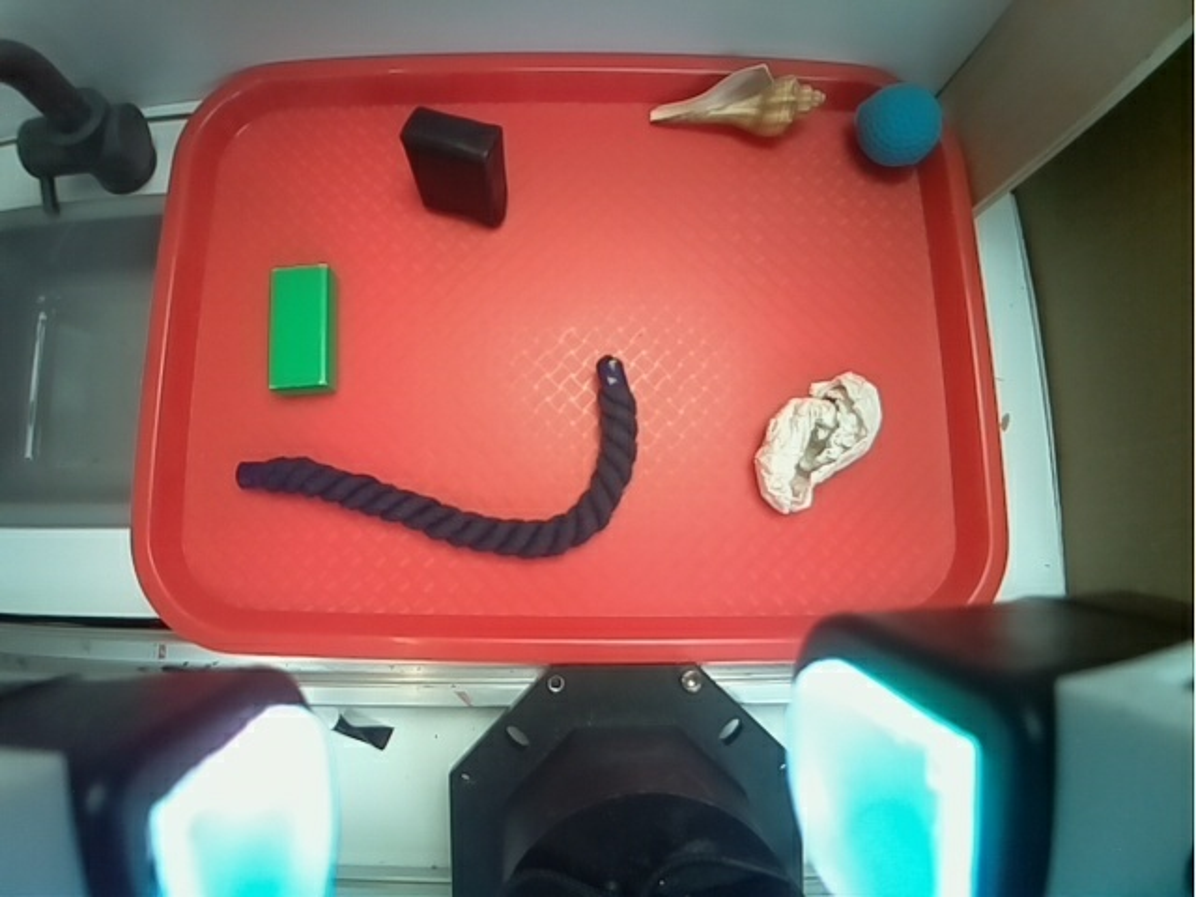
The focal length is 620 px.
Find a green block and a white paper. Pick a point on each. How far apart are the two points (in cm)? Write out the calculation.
Green block: at (299, 327), depth ≈ 28.3 cm
White paper: at (817, 440), depth ≈ 28.5 cm
Difference in the image plane ≈ 24.6 cm
Depth difference = 28.5 - 28.3 = 0.2 cm
Distance = √(difference in the image plane² + depth difference²) = √(24.6² + 0.2²) = 24.6 cm
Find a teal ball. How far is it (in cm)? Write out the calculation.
Position in the image: (897, 126)
Edges: (854, 126), (942, 126)
Size in pixels = 942 - 854 = 88 px
True size ≈ 4.5 cm
Depth = focal length · true size / size in pixels = 620 · 4.5 / 88 = 31.7 cm
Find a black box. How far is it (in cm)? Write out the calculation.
Position in the image: (453, 165)
Edges: (407, 154), (505, 179)
Size in pixels = √((505 - 407)² + (179 - 154)²) = 101 px
True size ≈ 4.5 cm
Depth = focal length · true size / size in pixels = 620 · 4.5 / 101 = 27.6 cm
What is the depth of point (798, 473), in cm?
28.5
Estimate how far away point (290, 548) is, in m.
0.28
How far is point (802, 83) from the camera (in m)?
0.31
